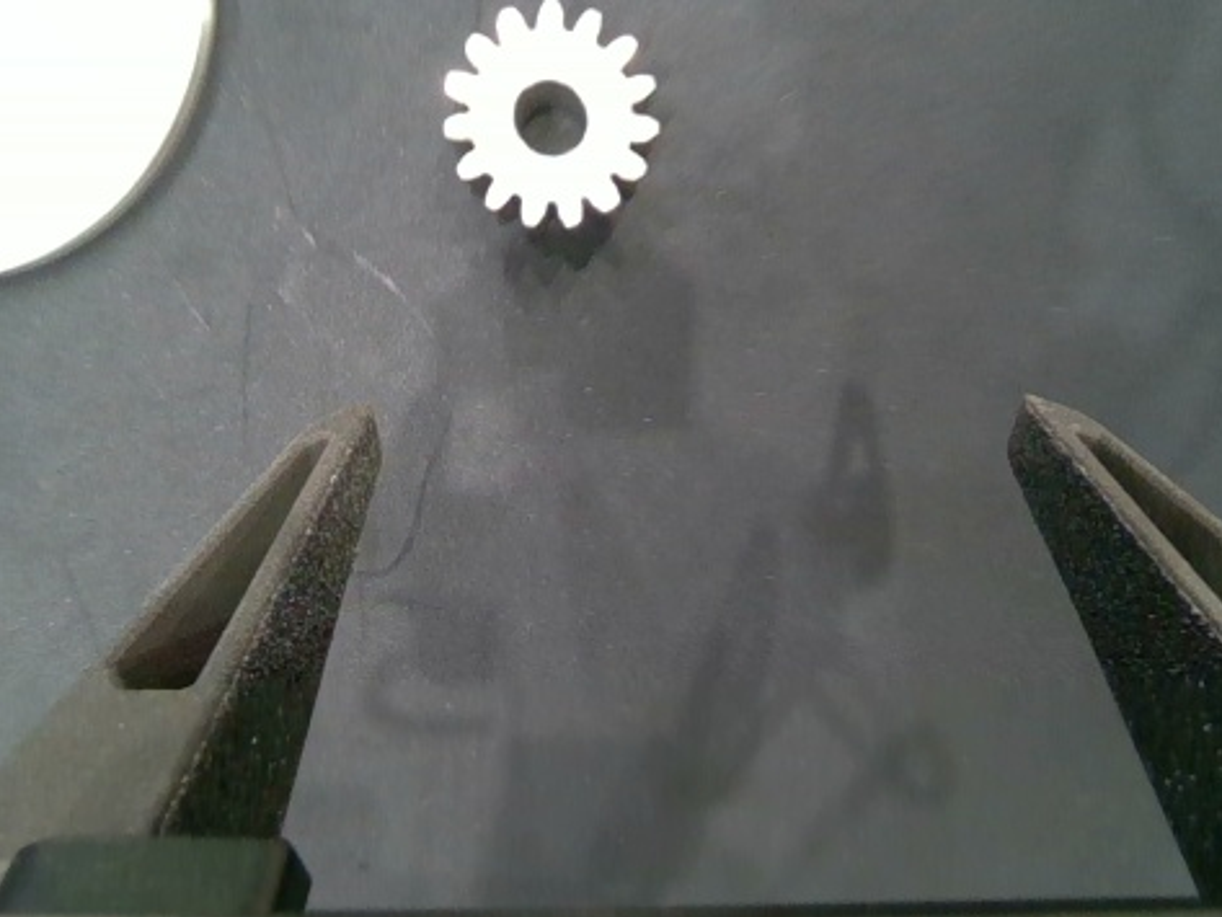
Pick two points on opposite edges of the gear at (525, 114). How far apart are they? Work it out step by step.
Actual span: about 3.7 cm
Opposite edges: (455, 114), (644, 114)
Apparent span = 644 - 455 = 189 px
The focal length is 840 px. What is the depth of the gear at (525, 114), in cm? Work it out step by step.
Distance = focal length * actual span / apparent span = 840 * 3.7 / 189 = 16.4 cm
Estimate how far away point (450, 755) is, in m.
0.22
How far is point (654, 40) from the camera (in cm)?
18.5
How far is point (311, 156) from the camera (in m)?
0.19
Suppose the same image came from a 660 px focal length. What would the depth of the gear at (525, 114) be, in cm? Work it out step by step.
Distance = focal length * actual span / apparent span = 660 * 3.7 / 189 = 12.9 cm
